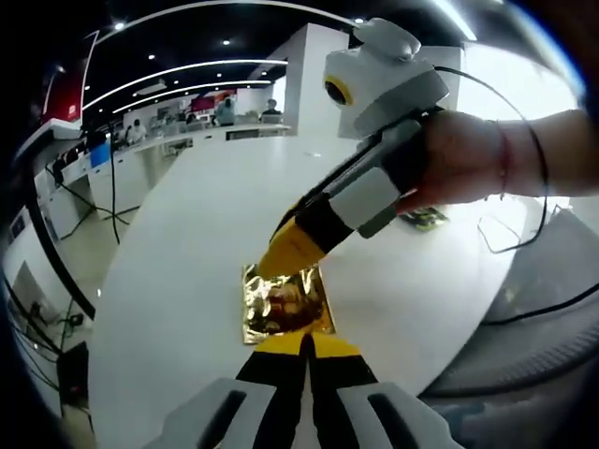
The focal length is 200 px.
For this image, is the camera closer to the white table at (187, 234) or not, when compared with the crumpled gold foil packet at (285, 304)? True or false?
false

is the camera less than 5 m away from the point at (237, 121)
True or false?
true

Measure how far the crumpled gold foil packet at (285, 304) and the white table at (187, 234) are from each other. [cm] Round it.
16 cm

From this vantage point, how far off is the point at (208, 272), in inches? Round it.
6 in

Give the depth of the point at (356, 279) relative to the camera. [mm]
171 mm

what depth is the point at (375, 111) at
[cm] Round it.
9 cm

